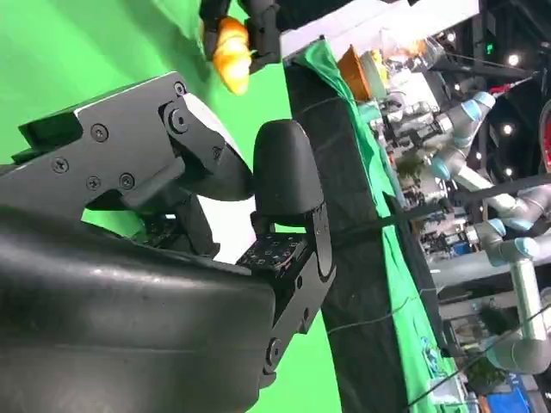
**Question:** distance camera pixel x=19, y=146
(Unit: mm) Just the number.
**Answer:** 216

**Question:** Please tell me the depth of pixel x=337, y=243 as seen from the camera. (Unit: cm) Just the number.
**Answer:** 100.1

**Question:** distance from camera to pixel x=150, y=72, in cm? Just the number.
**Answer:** 35.5

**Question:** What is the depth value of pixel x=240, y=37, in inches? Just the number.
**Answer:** 15.2

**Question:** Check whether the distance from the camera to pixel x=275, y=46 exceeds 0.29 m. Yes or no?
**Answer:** Yes

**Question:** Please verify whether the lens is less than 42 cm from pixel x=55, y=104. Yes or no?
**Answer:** Yes

